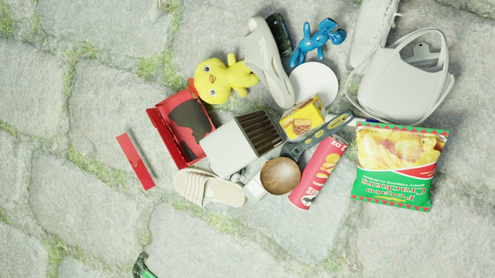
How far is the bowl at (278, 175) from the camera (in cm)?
98.8
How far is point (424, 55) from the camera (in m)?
0.82
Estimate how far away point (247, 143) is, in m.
0.89
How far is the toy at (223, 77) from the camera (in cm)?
102.7
